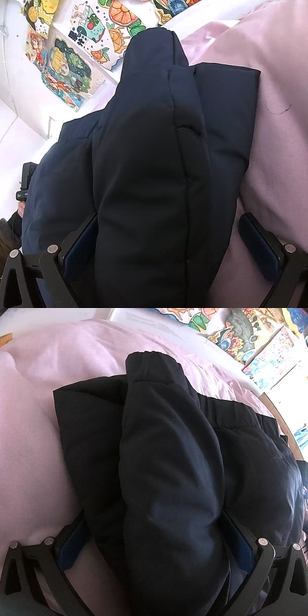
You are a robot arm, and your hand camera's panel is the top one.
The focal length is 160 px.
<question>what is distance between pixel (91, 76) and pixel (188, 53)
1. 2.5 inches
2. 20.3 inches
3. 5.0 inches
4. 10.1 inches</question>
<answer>2</answer>
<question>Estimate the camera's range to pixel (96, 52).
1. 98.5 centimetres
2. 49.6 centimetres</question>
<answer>2</answer>
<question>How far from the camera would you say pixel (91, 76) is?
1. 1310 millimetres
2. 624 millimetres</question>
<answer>2</answer>
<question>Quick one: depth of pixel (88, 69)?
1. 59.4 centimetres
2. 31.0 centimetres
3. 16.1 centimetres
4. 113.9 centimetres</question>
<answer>1</answer>
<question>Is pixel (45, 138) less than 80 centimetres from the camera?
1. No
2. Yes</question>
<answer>1</answer>
